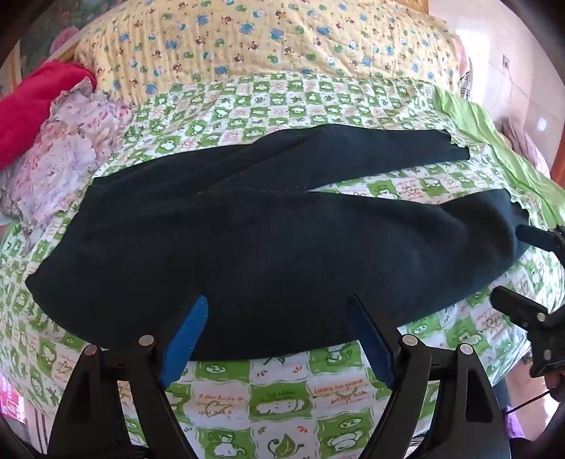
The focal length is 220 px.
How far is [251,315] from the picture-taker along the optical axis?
0.147 metres

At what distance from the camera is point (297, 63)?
1.465ft

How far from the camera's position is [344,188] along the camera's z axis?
25.2 centimetres

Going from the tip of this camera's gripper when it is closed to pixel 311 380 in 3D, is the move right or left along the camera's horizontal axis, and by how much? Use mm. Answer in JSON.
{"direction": "right", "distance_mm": 23}

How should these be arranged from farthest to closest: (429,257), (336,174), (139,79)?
(139,79) > (336,174) > (429,257)

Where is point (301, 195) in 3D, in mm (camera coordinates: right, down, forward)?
(23, -41, 211)

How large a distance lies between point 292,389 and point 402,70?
821 mm

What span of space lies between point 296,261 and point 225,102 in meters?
0.409

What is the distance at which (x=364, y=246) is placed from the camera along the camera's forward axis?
7.18 inches

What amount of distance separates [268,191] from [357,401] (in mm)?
195

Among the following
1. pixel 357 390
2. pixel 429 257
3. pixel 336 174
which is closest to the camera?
pixel 357 390

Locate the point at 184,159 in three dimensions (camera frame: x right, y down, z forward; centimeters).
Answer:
(-13.8, -11.5, 28.5)

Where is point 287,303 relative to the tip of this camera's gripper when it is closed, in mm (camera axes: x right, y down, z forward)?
(7, 13, 22)

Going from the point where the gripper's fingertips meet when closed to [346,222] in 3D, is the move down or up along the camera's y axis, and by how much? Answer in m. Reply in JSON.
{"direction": "up", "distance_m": 0.048}

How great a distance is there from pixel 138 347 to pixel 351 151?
1.033 feet

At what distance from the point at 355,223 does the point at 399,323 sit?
0.330 ft

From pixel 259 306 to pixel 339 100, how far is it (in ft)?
1.622

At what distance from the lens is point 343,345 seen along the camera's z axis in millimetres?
137

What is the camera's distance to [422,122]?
37.7 centimetres

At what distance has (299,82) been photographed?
43.1 centimetres

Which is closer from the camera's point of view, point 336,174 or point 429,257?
point 429,257

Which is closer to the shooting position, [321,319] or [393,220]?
[321,319]

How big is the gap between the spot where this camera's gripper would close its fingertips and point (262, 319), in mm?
30

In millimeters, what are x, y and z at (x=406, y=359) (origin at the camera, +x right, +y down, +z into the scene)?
(47, 45, 60)

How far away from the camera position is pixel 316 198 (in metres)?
0.210

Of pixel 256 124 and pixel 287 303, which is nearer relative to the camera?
pixel 287 303

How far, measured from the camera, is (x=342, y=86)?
1.472ft
